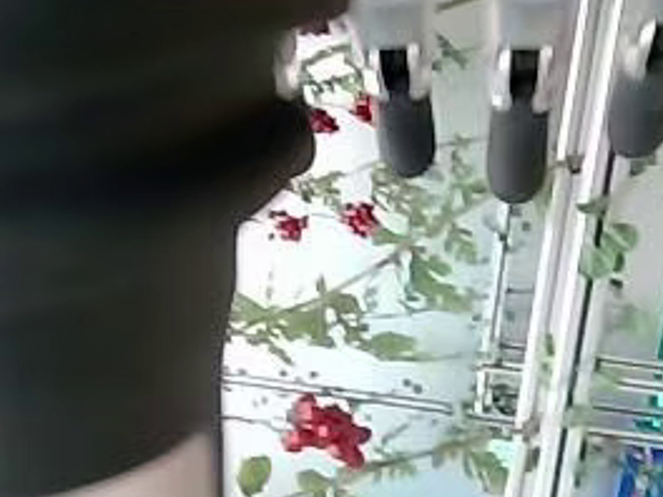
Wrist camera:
| camera depth of pixel x=380, y=94 | 17.6 cm |
| pixel x=606, y=294 camera depth | 64.6 cm |
| deeper of pixel x=234, y=212 and pixel x=563, y=422 | pixel x=563, y=422 |
